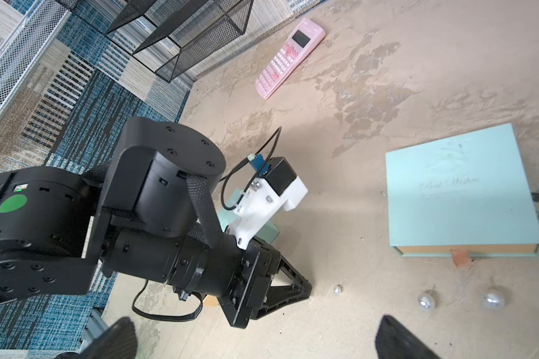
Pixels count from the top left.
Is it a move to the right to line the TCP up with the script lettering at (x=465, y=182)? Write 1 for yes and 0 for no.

1

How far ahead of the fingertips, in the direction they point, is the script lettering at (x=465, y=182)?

Looks like 126 mm.

